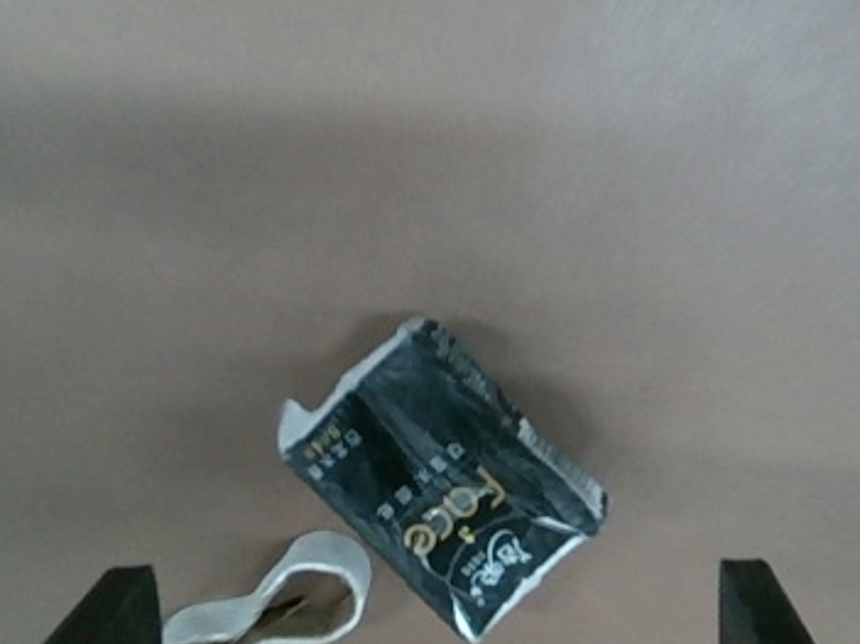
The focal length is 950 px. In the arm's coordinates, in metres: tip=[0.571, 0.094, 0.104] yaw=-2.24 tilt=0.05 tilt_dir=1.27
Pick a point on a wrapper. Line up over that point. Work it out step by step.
Wrapper: pixel (442, 481)
Going straight down, the gripper lands at: (470, 441)
Gap right in the image ≈ -0.007 m
Gap up in the image ≈ -0.009 m
Image right, in the arm's axes = (cos(yaw), sin(yaw)) = (cos(-2.24), sin(-2.24)) = (-0.620, -0.784)
Image up, in the arm's axes = (-sin(yaw), cos(yaw)) = (0.784, -0.620)
Move = gap right × image right + gap up × image up = -0.007 × (-0.620, -0.784) + (-0.009) × (0.784, -0.620) = (-0.003, 0.011) m
Goal = tip + move = (0.571, 0.094) + (-0.003, 0.011) = (0.568, 0.105) m
Length of the move = √((-0.003)² + 0.011²) = 0.011 m
Already lined up (within 0.02 m)? 0.011 < 0.02, so yes
